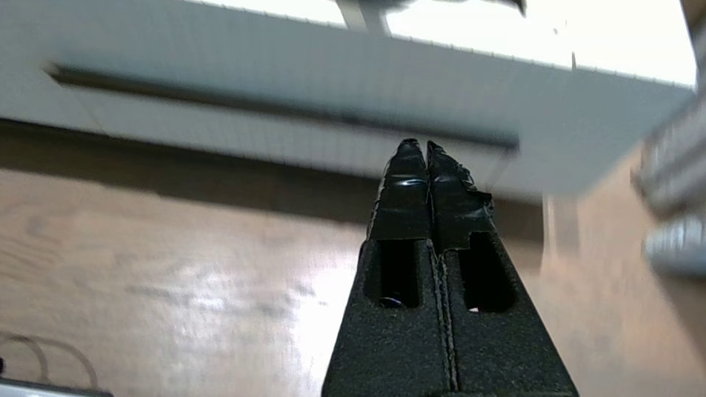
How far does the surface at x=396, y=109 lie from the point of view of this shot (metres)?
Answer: About 0.580 m
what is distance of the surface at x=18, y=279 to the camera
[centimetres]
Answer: About 75.4 cm
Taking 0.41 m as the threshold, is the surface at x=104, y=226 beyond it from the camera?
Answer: Yes
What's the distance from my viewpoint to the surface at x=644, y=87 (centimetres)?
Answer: About 48.5 cm
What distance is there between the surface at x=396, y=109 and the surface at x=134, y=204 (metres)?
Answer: About 0.498 m
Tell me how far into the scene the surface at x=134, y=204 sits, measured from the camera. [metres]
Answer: About 0.819 m
